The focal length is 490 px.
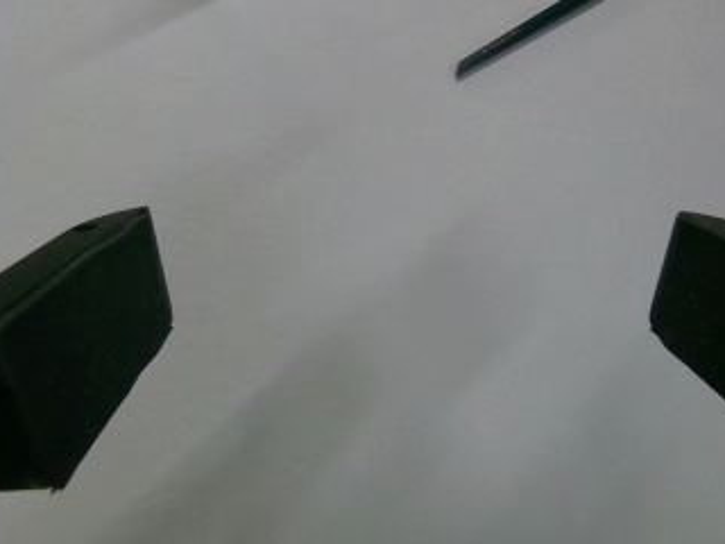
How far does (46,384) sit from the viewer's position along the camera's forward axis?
0.204 ft

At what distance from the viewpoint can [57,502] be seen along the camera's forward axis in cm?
13.4

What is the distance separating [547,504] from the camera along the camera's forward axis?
13.8 cm

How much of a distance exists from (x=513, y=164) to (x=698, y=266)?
0.118 m

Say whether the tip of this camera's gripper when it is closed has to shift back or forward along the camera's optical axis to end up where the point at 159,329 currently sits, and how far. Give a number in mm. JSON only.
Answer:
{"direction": "back", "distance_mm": 21}

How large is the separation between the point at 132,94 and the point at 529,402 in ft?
0.597

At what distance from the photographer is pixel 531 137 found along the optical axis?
7.62 inches

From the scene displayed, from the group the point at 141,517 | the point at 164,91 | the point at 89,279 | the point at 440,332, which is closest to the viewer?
the point at 89,279

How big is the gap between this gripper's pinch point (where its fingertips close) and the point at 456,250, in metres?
0.067

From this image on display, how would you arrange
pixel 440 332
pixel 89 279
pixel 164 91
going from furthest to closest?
pixel 164 91 → pixel 440 332 → pixel 89 279

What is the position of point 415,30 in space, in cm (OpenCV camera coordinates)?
(2.4, -10.6, 21.5)

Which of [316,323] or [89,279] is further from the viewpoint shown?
[316,323]

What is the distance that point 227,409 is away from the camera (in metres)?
0.146

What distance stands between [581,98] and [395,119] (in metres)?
0.081

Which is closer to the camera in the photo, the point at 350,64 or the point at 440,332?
the point at 440,332

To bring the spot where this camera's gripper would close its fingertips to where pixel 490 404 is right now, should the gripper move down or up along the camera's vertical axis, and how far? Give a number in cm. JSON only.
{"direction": "down", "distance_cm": 4.5}

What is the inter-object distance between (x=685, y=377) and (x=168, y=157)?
19.3 cm

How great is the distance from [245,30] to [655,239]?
7.25 inches

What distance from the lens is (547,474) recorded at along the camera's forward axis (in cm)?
14.2

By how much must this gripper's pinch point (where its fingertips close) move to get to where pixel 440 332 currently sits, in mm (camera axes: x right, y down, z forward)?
(16, 24, 51)

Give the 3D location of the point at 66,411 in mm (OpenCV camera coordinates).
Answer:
(-38, 18, 65)

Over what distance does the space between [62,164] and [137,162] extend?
2.5 centimetres

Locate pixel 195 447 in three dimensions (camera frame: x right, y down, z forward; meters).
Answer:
(-0.047, 0.050, 0.141)

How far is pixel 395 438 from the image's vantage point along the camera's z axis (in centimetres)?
14.4

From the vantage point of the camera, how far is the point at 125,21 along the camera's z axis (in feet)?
0.679

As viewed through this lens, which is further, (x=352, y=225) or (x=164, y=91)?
(x=164, y=91)

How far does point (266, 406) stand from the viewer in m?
0.146
